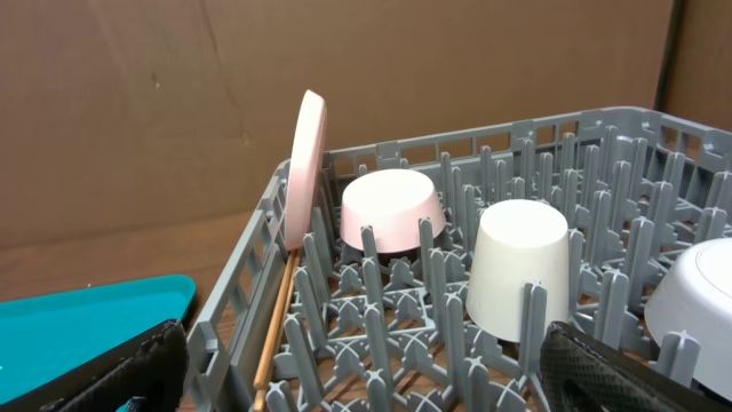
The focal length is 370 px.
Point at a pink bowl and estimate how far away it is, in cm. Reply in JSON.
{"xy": [390, 198], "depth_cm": 37.8}
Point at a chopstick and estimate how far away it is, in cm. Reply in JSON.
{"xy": [272, 341], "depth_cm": 30.2}
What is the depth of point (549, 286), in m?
0.25
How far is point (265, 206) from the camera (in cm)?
40.7
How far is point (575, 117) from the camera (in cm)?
49.5
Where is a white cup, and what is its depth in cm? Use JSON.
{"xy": [522, 245], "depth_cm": 23.9}
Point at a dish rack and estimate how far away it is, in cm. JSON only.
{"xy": [626, 166], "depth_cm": 41.6}
